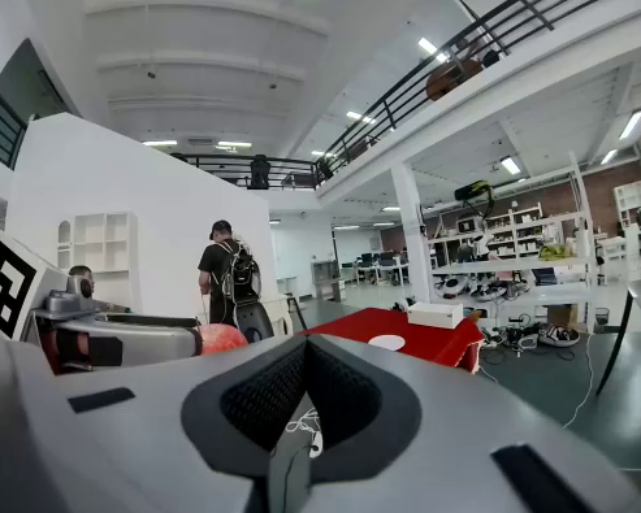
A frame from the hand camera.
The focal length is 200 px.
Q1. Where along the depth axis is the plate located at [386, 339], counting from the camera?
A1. 0.83 meters

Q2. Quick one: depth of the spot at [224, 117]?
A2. 5.02 meters

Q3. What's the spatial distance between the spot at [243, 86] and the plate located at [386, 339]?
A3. 6.43 meters

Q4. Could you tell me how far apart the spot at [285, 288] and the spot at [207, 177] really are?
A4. 3.55 meters

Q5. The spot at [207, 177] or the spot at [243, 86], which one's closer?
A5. the spot at [207, 177]

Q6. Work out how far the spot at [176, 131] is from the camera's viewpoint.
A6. 4.94 meters

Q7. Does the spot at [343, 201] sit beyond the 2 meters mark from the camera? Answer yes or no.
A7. yes

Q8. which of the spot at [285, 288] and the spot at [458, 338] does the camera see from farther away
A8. the spot at [285, 288]

